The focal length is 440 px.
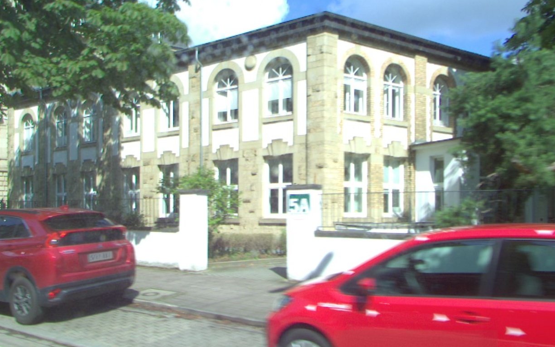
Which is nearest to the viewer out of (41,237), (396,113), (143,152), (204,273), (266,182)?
(41,237)

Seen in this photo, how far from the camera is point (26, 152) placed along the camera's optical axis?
81.6 ft

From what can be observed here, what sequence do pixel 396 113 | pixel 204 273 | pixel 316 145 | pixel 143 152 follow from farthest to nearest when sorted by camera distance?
pixel 143 152, pixel 396 113, pixel 316 145, pixel 204 273

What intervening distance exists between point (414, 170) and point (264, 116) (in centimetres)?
634

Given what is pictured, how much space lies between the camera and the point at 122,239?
22.8 ft

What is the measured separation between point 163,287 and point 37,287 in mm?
2933

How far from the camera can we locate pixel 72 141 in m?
22.8

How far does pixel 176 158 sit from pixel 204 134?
68.7 inches

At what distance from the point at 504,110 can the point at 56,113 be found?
851 inches

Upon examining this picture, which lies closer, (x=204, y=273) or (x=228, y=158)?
(x=204, y=273)

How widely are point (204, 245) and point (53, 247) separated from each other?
497 centimetres

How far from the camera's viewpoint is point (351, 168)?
16.8 metres

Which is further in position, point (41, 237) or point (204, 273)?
point (204, 273)

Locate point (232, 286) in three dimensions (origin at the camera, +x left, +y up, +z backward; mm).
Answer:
(897, -2166, -8700)

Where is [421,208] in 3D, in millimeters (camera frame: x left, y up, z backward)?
(-5553, -1347, -17799)

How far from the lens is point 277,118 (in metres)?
16.8

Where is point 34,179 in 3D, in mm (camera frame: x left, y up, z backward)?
(14485, -301, -25365)

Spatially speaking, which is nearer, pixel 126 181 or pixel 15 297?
pixel 15 297

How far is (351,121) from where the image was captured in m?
16.6

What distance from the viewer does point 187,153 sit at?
18.8 metres

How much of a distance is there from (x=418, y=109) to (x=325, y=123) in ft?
15.6

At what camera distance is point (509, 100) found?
12.0 metres

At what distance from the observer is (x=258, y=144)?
675 inches
